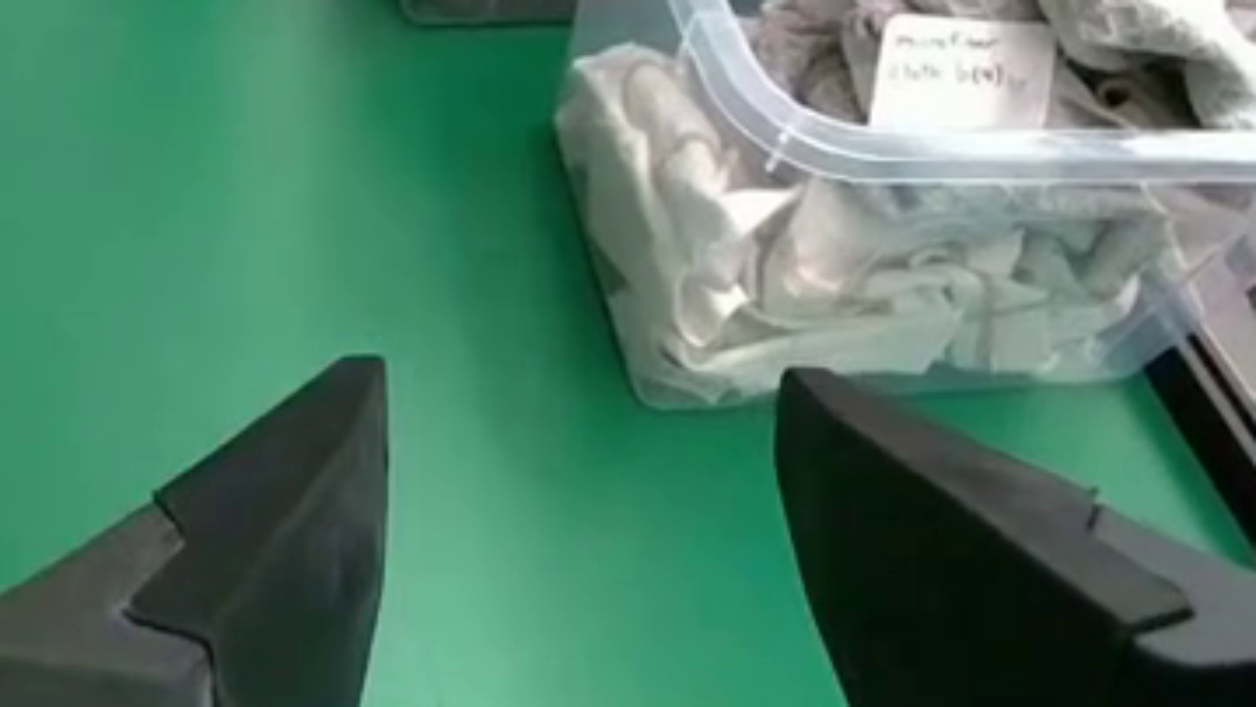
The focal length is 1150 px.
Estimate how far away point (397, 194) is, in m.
0.380
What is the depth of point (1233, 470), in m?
0.373
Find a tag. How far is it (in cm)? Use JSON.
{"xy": [963, 78], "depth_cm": 24.0}
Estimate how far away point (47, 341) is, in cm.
31.5
